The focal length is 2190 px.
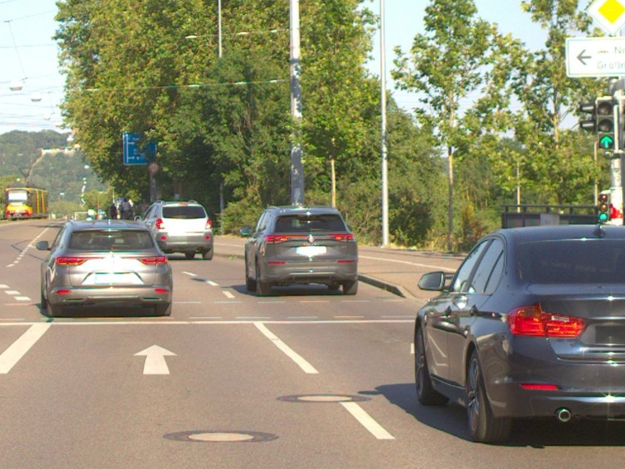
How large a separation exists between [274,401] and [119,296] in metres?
13.3

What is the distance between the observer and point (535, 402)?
43.7ft

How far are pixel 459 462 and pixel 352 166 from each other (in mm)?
61433

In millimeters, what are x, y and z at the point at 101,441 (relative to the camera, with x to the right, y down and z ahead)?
(-1428, 1388, 14776)

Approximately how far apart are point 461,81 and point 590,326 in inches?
1912

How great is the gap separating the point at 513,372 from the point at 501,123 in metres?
49.6

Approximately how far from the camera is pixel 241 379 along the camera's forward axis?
20.2 m

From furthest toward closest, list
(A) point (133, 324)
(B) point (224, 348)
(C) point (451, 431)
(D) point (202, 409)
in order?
(A) point (133, 324)
(B) point (224, 348)
(D) point (202, 409)
(C) point (451, 431)

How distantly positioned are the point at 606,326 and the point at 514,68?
165 ft

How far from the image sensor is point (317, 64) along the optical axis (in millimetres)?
78631

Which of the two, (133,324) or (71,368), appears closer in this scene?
(71,368)

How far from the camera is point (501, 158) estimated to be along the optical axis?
62458mm

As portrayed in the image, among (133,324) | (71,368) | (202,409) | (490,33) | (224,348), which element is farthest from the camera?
(490,33)

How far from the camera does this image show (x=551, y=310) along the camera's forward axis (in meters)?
13.2

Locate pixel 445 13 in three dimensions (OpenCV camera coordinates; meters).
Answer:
(3.81, -6.30, 63.09)

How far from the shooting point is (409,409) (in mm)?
17191

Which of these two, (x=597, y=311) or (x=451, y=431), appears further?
(x=451, y=431)

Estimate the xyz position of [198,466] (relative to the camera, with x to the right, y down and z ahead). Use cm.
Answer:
(-69, 141, 1333)

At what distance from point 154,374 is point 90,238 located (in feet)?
34.3

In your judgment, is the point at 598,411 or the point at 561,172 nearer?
the point at 598,411

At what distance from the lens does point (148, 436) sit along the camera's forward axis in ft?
49.3

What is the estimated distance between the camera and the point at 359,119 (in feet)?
241

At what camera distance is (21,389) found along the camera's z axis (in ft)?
62.3
